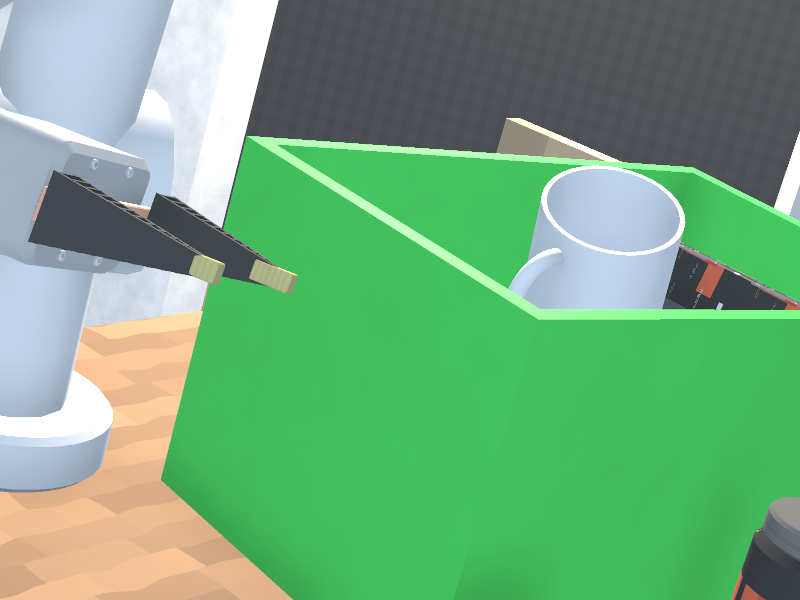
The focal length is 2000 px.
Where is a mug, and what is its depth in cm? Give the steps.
Pixel: (608, 224)
Edges: (535, 226), (673, 264)
Size in the image = √((673 − 535)² + (264 − 226)²) = 143 px
Actual size ≈ 8.2 cm
Depth = focal length × actual size / size in the image = 2000 × 8.2 / 143 = 114.7 cm
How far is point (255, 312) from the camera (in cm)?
113.2
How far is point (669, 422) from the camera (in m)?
1.051
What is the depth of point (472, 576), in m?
1.005
